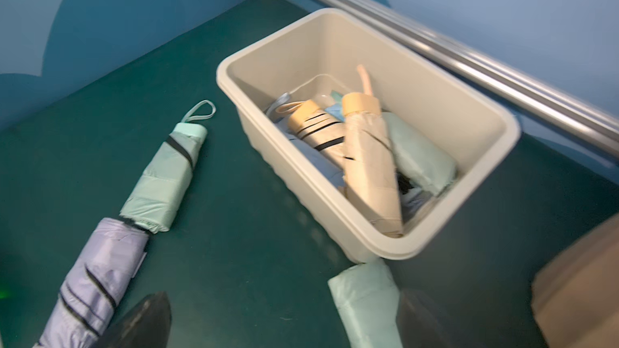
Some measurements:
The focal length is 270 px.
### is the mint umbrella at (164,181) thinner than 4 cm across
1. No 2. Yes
1

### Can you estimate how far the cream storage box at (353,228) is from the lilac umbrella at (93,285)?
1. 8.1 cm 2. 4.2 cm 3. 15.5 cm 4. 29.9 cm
4

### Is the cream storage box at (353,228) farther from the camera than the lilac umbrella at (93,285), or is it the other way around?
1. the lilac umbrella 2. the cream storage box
1

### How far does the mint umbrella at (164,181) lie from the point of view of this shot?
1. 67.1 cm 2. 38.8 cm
2

